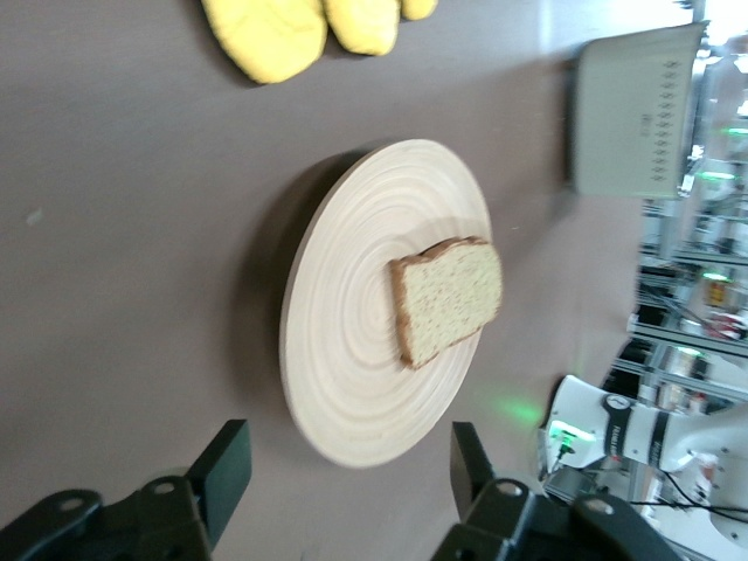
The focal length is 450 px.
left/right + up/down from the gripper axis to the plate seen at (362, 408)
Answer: 0.4 cm left and 7.3 cm down
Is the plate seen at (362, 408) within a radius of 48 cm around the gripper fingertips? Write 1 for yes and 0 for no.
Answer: 1
